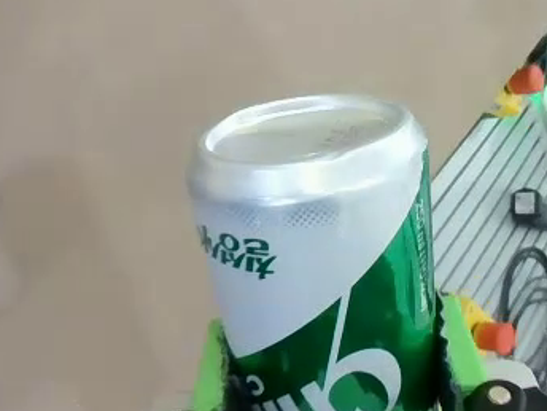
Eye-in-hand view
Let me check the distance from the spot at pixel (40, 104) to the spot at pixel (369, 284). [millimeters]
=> Around 235 millimeters.
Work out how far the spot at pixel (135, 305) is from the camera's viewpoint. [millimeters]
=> I'd say 321 millimeters.
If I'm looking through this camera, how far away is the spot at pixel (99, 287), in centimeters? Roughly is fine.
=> The camera is 31 centimeters from the spot at pixel (99, 287).
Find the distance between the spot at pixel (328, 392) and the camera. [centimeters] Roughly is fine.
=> Depth: 12 centimeters.
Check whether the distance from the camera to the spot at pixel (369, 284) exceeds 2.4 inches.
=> yep
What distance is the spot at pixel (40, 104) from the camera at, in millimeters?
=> Estimated at 284 millimeters.
